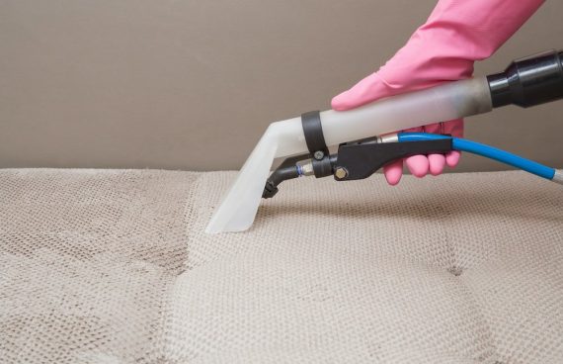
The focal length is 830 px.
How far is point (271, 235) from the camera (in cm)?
89.2
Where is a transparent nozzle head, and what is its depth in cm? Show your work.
Location: (245, 190)
Opposite edges: (223, 231), (275, 136)
Apparent span = sqrt((275 - 223)^2 + (231 - 136)^2) = 108 px
True span ≈ 11.7 cm
Distance = focal length * true span / apparent span = 830 * 11.7 / 108 = 89.9 cm
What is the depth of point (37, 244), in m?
0.90
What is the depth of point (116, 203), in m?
0.96
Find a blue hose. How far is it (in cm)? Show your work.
Location: (485, 152)
Opposite edges: (400, 133), (554, 172)
Apparent span = sqrt((554 - 400)^2 + (172 - 133)^2) = 159 px
True span ≈ 16.3 cm
Distance = focal length * true span / apparent span = 830 * 16.3 / 159 = 85.1 cm
